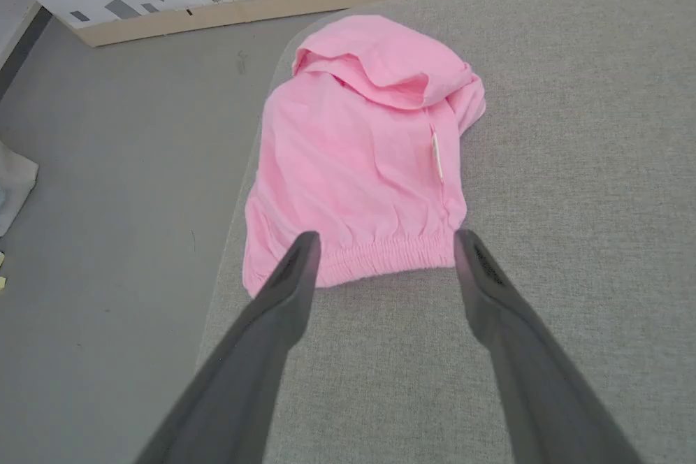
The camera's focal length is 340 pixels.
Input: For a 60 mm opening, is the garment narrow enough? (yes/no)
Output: no
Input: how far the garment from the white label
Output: roughly 49 mm
